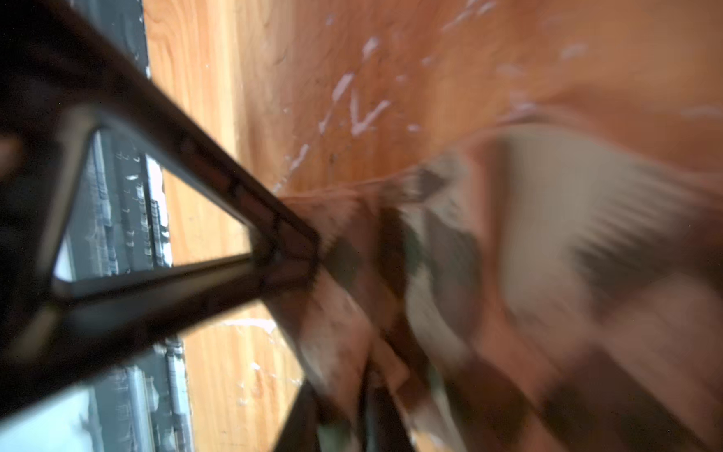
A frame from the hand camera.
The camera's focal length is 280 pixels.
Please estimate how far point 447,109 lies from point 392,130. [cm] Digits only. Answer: 1.9
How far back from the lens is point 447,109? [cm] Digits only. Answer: 9.4
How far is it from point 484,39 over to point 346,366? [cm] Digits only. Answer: 10.2
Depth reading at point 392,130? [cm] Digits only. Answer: 10.1
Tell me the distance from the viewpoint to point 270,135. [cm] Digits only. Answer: 12.0
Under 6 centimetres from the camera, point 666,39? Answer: no
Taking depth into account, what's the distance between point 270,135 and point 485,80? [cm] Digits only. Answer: 8.5
